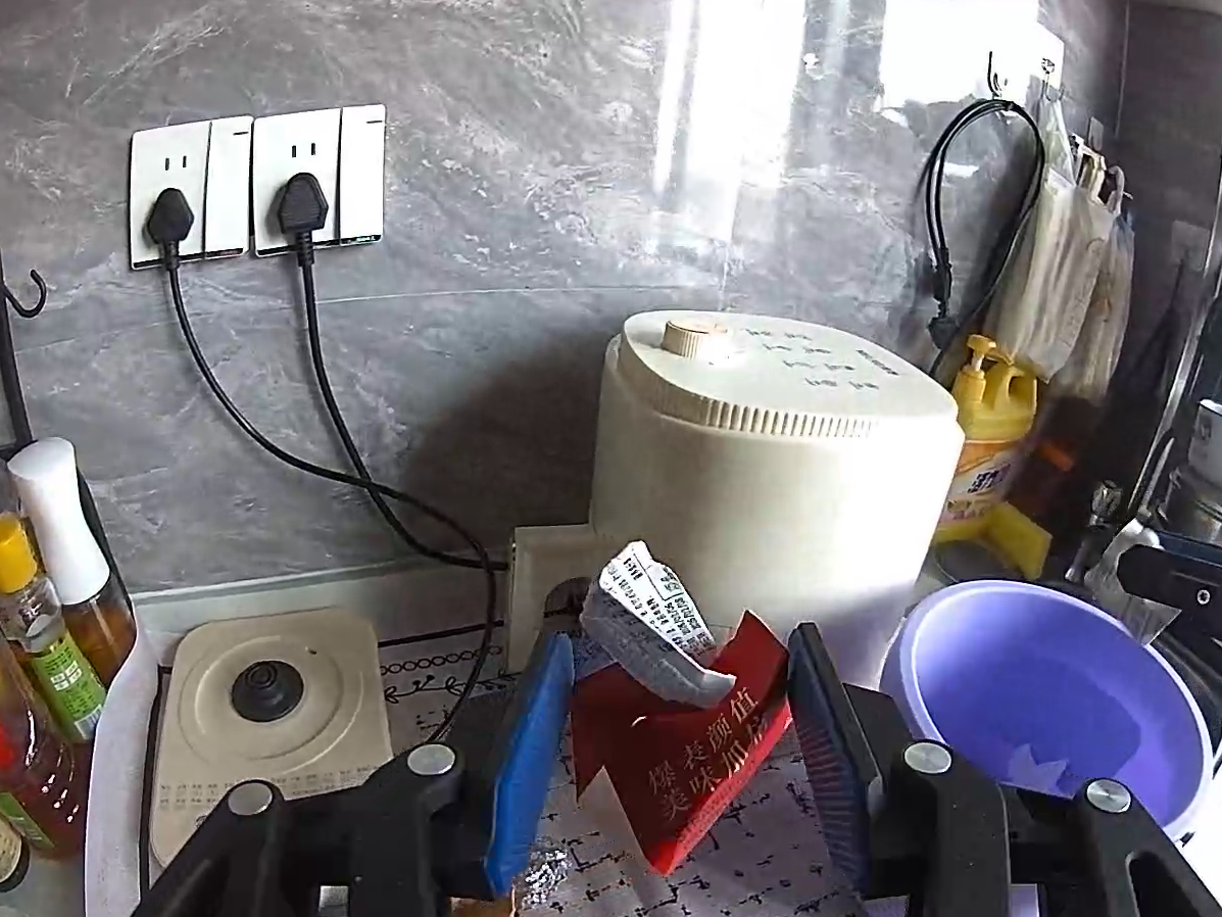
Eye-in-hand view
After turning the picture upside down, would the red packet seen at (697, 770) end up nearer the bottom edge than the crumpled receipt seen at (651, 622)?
No.
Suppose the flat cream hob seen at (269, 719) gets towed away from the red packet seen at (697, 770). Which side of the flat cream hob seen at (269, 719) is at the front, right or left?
Left.
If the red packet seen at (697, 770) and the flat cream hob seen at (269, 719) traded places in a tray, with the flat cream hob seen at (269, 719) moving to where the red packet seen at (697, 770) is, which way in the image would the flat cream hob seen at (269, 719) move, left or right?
Right.
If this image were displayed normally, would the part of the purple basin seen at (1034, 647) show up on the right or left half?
Right.
